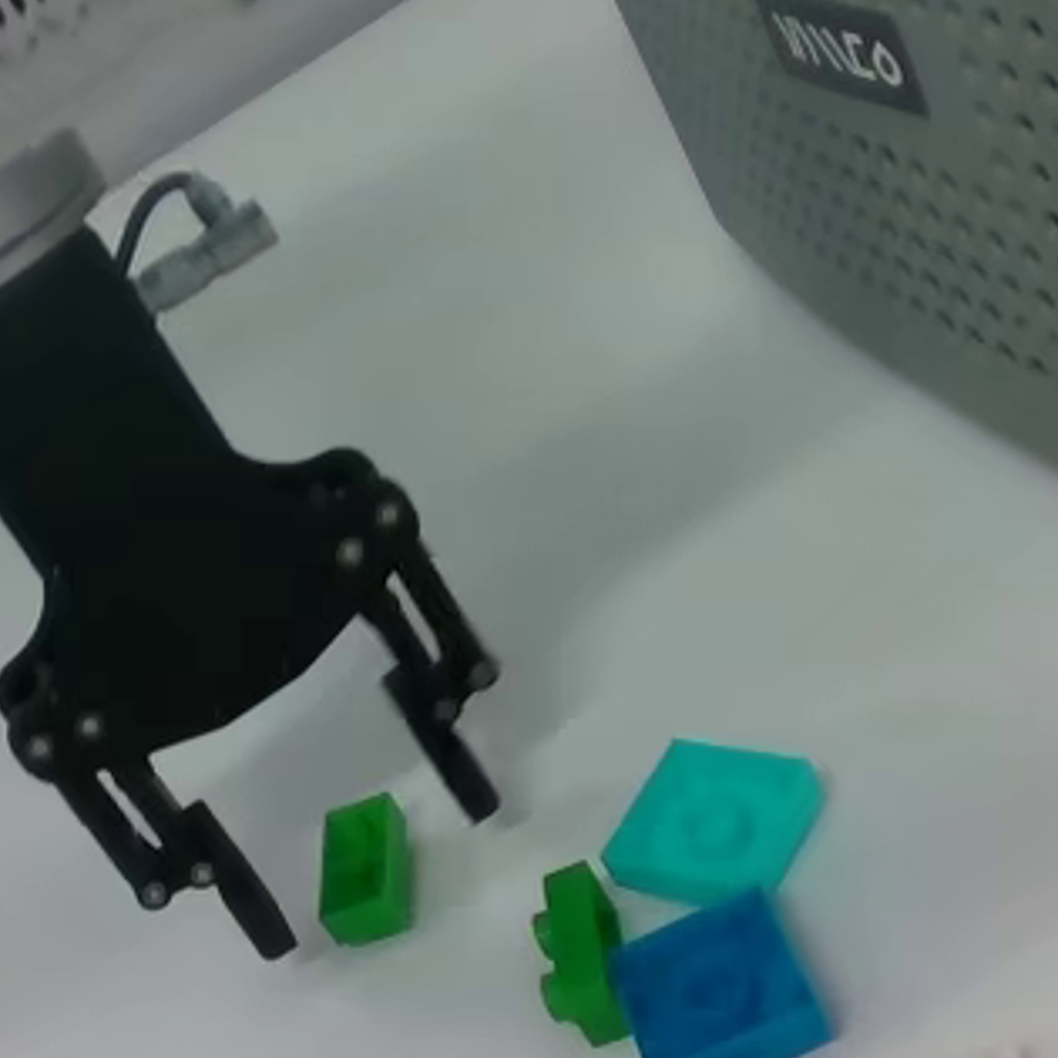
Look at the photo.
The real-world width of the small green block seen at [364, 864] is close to 1.9 cm.
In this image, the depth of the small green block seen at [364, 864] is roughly 42.6 cm.
